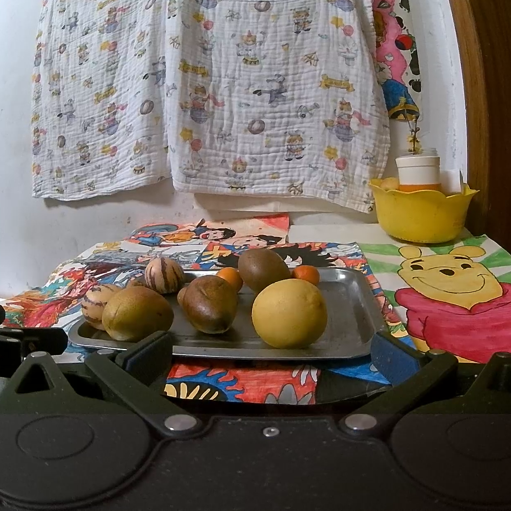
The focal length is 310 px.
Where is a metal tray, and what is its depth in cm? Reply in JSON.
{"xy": [355, 318], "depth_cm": 28.8}
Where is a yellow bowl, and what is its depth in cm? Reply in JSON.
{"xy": [424, 216], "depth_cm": 45.5}
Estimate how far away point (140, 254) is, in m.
0.54
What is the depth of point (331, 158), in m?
0.60
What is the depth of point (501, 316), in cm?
26.2
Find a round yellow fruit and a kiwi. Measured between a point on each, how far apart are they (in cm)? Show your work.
Round yellow fruit: at (289, 313), depth ≈ 22.3 cm
Kiwi: at (262, 268), depth ≈ 33.8 cm
Offset across the image ≈ 3.8 cm
Depth offset = 33.8 − 22.3 = 11.5 cm
Straight-line distance = √(offset across the image² + depth offset²) = √(3.8² + 11.5²) = 12.1 cm
